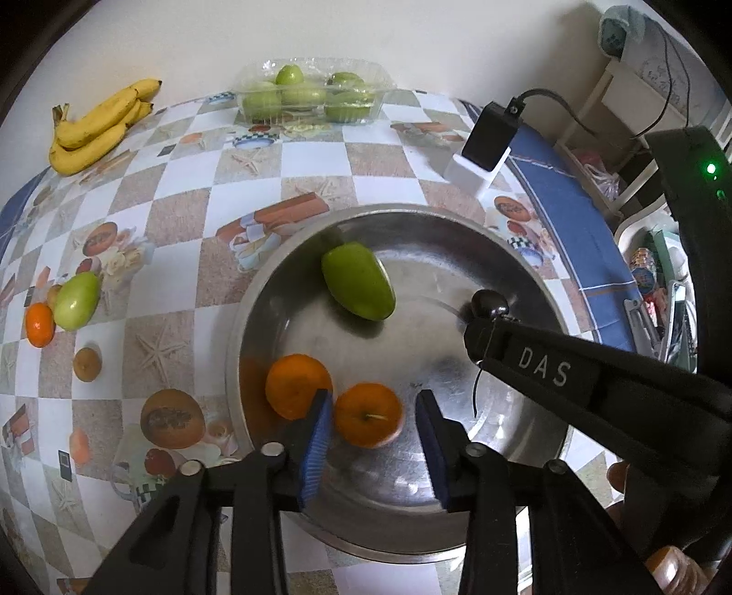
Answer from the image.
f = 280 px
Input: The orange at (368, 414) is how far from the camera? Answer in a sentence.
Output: In this image, the depth of the orange at (368, 414) is roughly 14.2 cm.
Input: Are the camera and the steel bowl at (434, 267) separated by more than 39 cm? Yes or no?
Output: no
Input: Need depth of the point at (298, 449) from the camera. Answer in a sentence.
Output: From where the picture was taken, the point at (298, 449) is about 7.9 cm away.
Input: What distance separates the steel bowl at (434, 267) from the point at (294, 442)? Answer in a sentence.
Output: The point at (294, 442) lies at a distance from the steel bowl at (434, 267) of about 17.2 cm.
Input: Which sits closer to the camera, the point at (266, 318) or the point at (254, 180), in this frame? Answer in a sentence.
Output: In the comparison between the point at (266, 318) and the point at (254, 180), the closer to the camera is the point at (266, 318).
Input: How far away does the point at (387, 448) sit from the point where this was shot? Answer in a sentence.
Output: From the viewpoint of this photo, the point at (387, 448) is 16.3 cm away.
